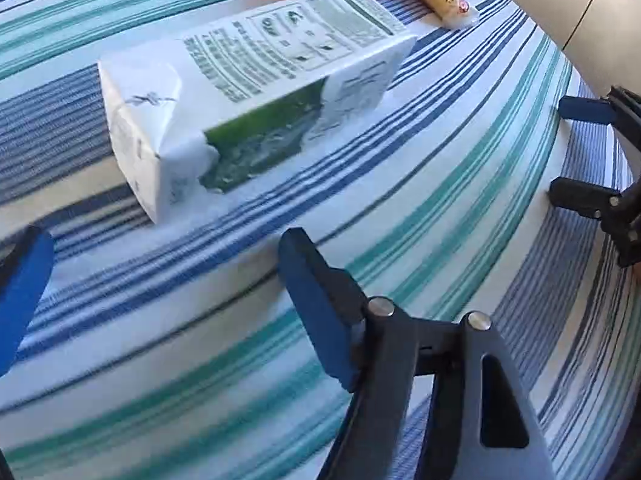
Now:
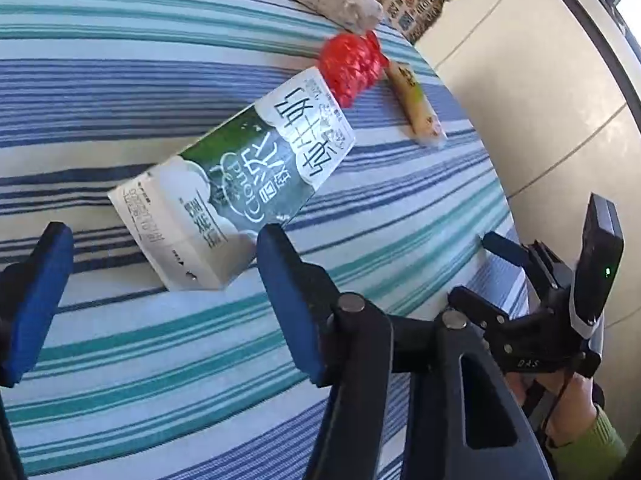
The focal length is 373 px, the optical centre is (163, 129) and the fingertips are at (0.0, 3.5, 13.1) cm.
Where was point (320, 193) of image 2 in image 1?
[355, 134]
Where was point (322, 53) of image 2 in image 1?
out of view
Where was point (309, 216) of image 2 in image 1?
[351, 168]
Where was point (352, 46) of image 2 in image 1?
out of view
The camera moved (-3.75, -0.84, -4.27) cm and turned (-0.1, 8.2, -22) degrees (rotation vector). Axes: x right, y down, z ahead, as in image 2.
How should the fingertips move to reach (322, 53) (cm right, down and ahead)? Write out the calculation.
Match in image 1: out of view, so can't triangulate
Depth by eye ≈ 28.4 cm
Right of the camera ≈ 13.2 cm
Down from the camera ≈ -6.2 cm
From the fingertips = (right, down, depth) − fingertips = (13.2, -6.2, 28.4) − (0.0, 3.5, 13.1) = (13.2, -9.7, 15.3) cm
Would closing now pinch that exact spot? no
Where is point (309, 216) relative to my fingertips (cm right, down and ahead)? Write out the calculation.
Match in image 1: (351, 168)
Lens distortion: noticeable, but triangulation still works here
With the camera's turn undone = (351, 168) rotated by (0.1, -8.2, 22) degrees = (263, 219)
Disparity in x = 263 − 309 = -46 px
Pixels from centre = 263 − 163 = 100 px
Depth = (focal length × move right − pixels from centre × move ahead) ÷ disparity = (373 × (-3.75) − 100 × (-4.27)) ÷ (-46) = (-1398.75 − (-427)) ÷ (-46) = -971.75 ÷ (-46) = 21.1 cm
Right of the camera ≈ 9.0 cm
Down from the camera ≈ 5.4 cm
From the fingertips = (right, down, depth) − fingertips = (9.0, 5.4, 21.1) − (0.0, 3.5, 13.1) = (9.0, 1.9, 8.0) cm
Would closing now pinch that exact spot? no
